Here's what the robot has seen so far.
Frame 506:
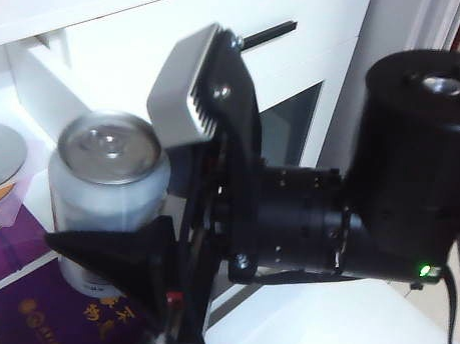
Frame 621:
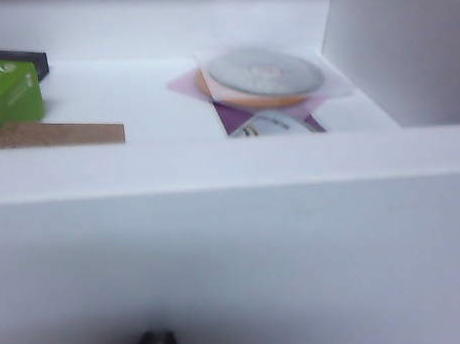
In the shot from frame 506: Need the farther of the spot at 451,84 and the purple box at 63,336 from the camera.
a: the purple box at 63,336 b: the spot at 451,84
a: the purple box at 63,336
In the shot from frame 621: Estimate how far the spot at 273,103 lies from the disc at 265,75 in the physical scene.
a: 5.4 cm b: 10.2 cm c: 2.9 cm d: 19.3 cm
a: 5.4 cm
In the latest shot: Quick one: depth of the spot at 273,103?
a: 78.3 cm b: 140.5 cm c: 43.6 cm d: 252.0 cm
c: 43.6 cm
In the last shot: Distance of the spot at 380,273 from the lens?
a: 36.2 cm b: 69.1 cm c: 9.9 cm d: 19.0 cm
c: 9.9 cm
